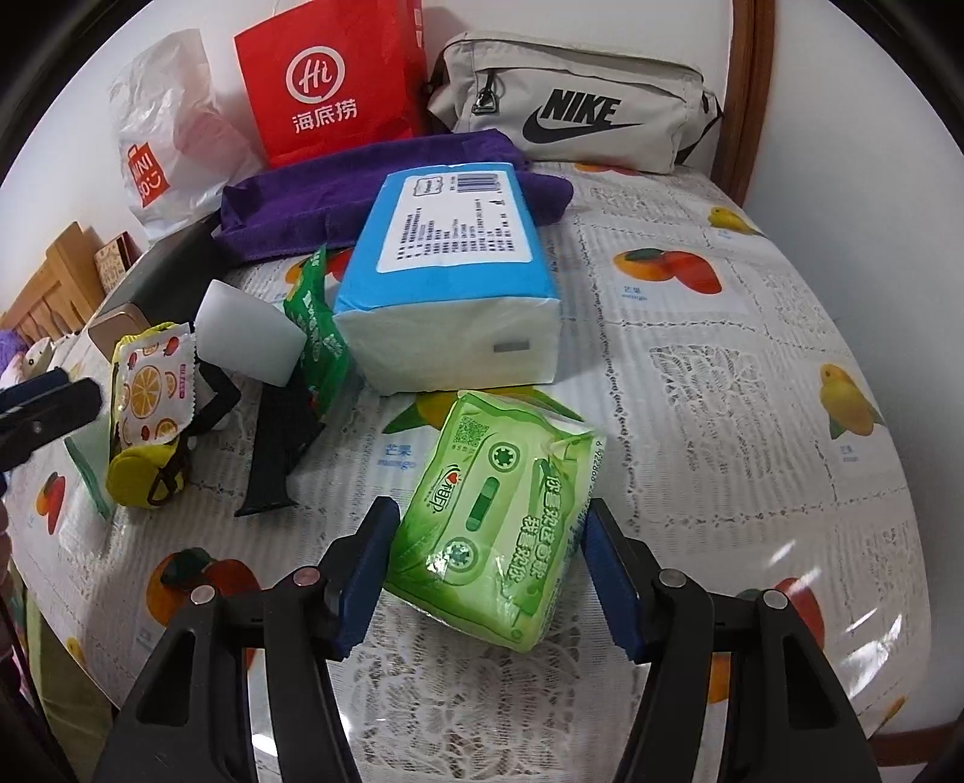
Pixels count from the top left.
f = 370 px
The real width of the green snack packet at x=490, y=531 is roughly 4.9 centimetres.
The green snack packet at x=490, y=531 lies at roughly 9.7 centimetres from the camera.
